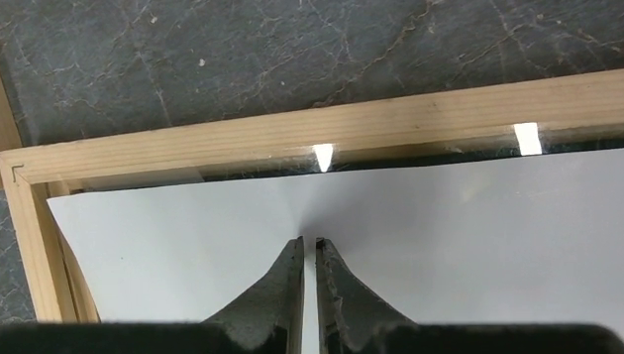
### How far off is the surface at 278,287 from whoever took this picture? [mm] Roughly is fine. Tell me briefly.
Maybe 97 millimetres.

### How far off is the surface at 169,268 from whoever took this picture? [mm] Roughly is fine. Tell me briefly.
Maybe 174 millimetres.

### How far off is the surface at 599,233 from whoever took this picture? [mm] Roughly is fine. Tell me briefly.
Maybe 137 millimetres.

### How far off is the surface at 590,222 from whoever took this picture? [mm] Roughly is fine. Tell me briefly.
Maybe 137 millimetres.

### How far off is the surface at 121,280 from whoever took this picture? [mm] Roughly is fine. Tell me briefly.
Maybe 182 millimetres.

